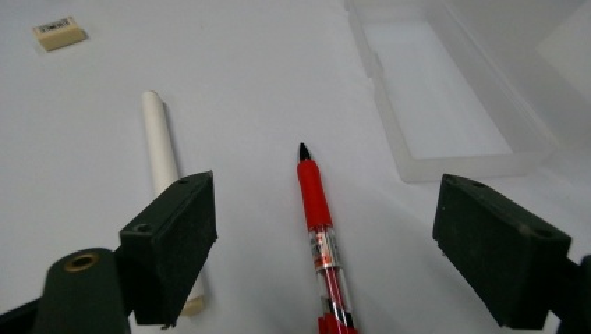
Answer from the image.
1. what's the real distance the point at x=434, y=288 to the red pen seen at x=321, y=231
Report lengths in inches.
2.1 in
2. what's the real distance the point at x=420, y=46 to the point at x=251, y=89
Report lengths in inches.
5.5 in
3. what's the real distance the point at x=183, y=237 to the point at x=489, y=189
Report lengths in inches.
3.3 in
4. what's the real distance the point at x=478, y=118 to the point at x=209, y=63
Report lengths in inches.
7.7 in
5. How much distance separates the camera from the point at x=251, y=89? Report lengths in inches.
8.4 in
